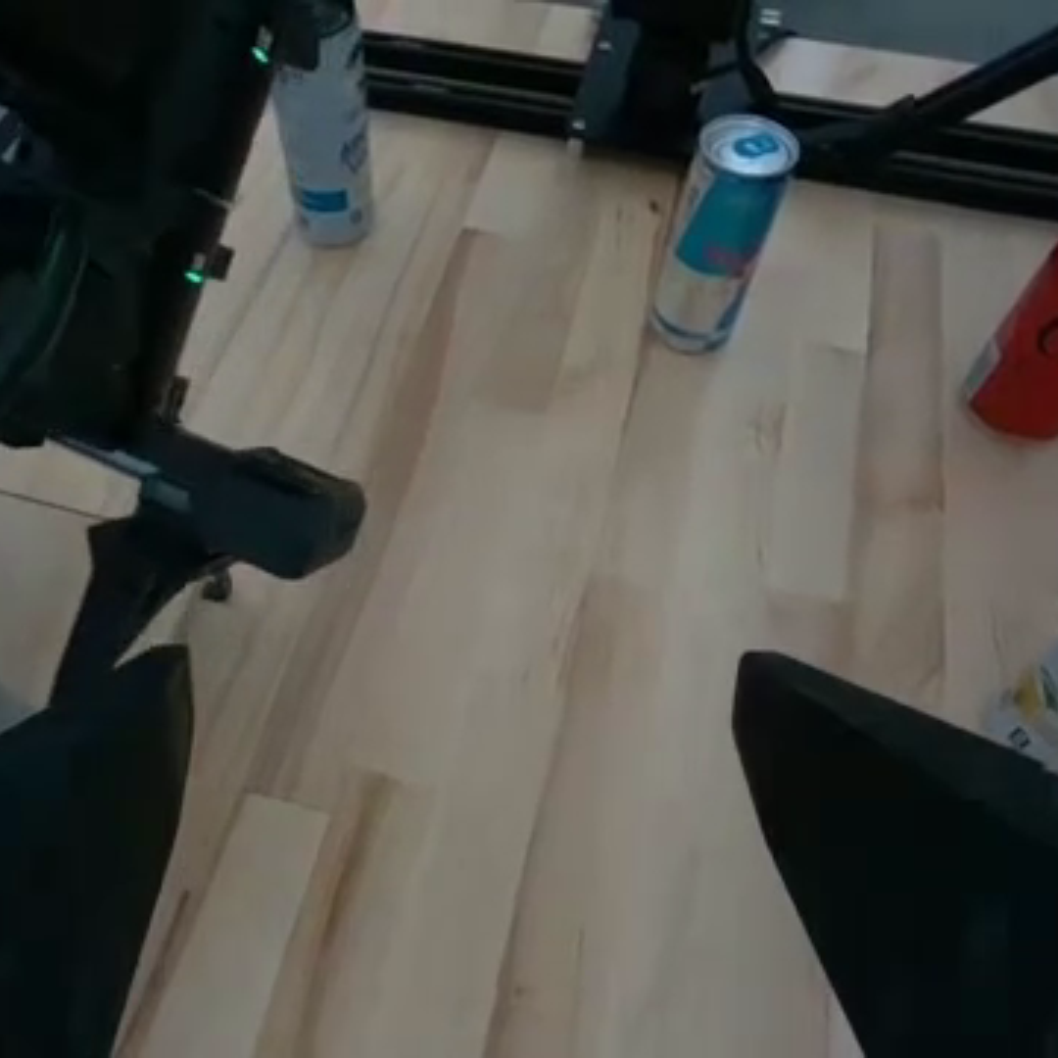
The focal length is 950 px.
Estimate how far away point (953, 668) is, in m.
0.488
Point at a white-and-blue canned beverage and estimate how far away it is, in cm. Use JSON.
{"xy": [745, 145], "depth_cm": 50.7}
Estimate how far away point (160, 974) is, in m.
0.416
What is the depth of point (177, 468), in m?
0.250
